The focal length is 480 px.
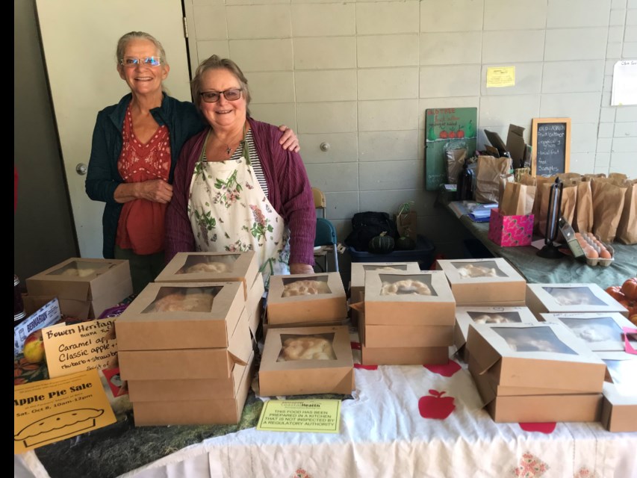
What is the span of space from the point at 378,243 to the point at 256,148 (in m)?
1.53

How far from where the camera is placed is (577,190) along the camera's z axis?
2.18 meters

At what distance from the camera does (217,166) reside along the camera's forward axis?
1.85 m

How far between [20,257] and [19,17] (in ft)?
5.20

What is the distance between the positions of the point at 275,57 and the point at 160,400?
8.56ft

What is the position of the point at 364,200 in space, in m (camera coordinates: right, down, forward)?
(0.33, -0.28, 3.49)

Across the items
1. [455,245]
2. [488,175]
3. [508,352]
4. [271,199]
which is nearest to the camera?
[508,352]

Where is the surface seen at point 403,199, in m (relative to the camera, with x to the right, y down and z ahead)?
(0.63, -0.29, 3.49)

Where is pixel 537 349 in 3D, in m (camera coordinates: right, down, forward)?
(0.50, 0.25, 1.07)

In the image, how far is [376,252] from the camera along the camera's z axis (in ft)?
10.6

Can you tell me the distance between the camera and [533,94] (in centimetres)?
327

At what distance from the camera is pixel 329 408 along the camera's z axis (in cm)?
115

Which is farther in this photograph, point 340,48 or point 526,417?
point 340,48

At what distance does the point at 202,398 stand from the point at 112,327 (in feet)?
1.31

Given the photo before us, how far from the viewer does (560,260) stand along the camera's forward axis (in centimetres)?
207

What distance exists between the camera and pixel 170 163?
1.99 meters

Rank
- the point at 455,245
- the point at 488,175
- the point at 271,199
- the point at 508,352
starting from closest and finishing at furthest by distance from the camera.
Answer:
1. the point at 508,352
2. the point at 271,199
3. the point at 488,175
4. the point at 455,245

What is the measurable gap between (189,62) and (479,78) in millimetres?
1965

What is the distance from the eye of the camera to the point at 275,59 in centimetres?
320

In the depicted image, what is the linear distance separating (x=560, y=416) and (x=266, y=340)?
0.74 metres

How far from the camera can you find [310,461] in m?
1.07

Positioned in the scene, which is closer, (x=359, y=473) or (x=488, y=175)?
(x=359, y=473)

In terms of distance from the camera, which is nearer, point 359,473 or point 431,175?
point 359,473
